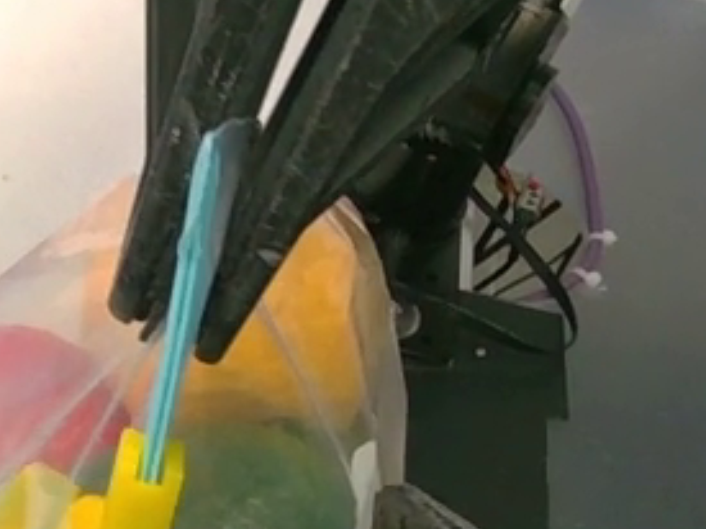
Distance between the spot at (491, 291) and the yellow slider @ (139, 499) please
approximately 18.1 inches
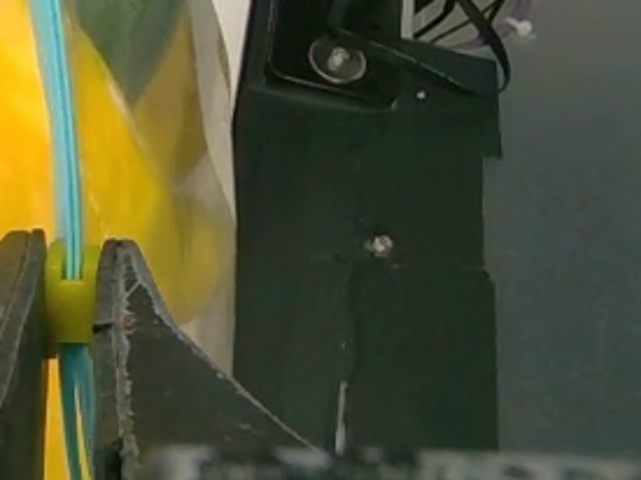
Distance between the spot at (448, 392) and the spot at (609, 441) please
approximately 3.0 inches
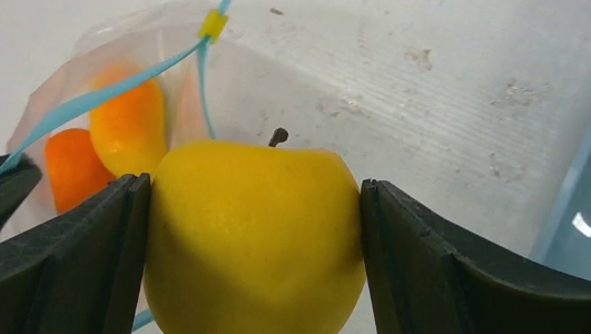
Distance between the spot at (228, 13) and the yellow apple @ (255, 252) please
approximately 12.8 inches
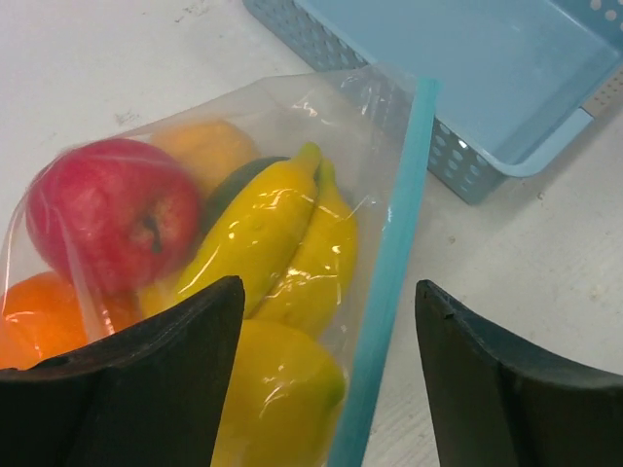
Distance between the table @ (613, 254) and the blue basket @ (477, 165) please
approximately 5.5 inches
